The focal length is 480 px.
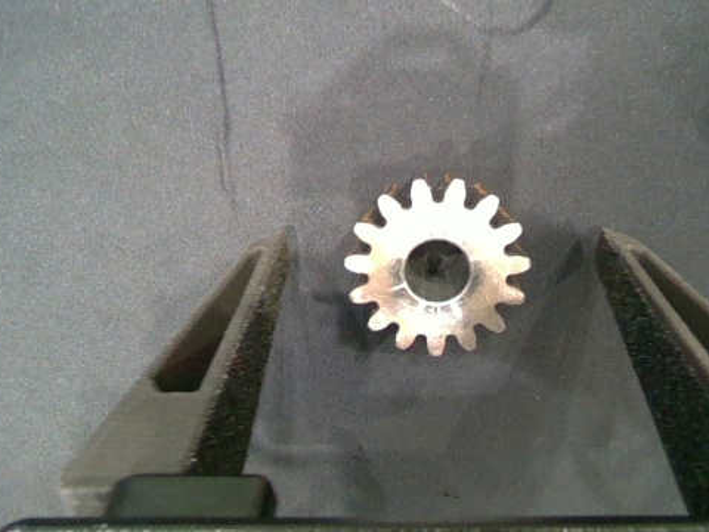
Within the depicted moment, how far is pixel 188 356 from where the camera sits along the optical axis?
8.8 centimetres

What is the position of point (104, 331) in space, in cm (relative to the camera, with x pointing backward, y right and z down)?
(-14.9, -7.4, 2.0)

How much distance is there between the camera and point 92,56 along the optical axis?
12.7cm

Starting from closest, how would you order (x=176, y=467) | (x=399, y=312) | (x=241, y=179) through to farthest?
1. (x=176, y=467)
2. (x=399, y=312)
3. (x=241, y=179)

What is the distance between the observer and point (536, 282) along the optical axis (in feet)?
0.42

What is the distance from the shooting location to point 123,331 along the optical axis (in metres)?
0.15

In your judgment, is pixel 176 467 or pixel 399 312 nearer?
pixel 176 467

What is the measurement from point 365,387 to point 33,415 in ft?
0.35

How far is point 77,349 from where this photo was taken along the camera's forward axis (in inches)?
5.99

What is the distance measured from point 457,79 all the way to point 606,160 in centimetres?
4.3

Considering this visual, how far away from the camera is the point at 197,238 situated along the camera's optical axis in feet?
0.45

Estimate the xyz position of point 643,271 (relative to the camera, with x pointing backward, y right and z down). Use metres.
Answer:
(-0.096, 0.061, 0.001)

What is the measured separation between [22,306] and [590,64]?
0.17 meters

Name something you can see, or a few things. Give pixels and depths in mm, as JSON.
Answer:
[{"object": "smaller gear", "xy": [437, 266], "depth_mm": 116}]

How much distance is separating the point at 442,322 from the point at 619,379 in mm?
65

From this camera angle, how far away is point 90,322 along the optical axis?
0.488ft

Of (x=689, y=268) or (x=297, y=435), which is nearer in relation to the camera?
(x=689, y=268)

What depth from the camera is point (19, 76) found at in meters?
0.13
